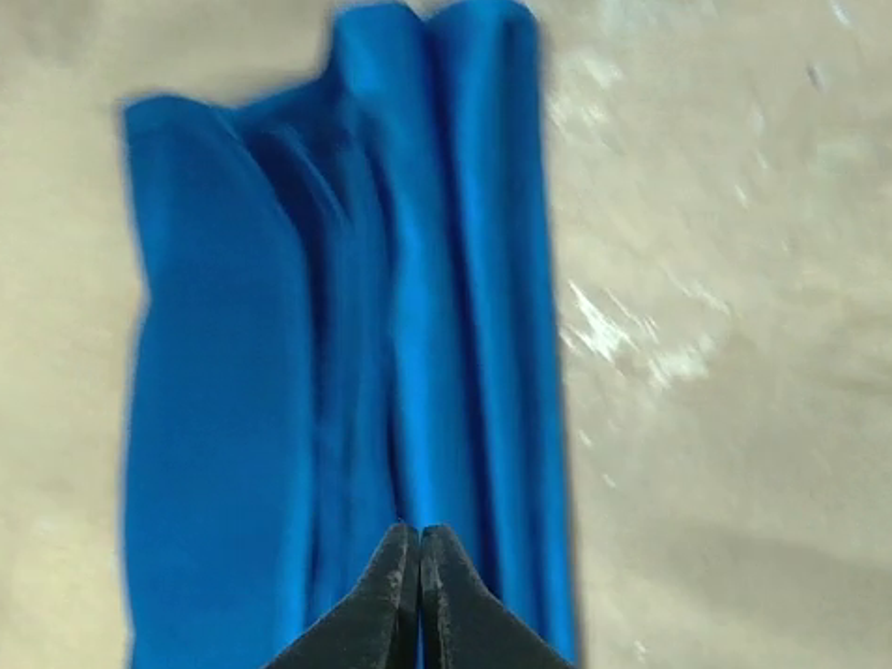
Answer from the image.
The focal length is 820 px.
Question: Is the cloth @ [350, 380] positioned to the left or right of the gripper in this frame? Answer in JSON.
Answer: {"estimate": "left"}

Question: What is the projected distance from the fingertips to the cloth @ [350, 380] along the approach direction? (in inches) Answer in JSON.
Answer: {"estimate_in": 3.2}

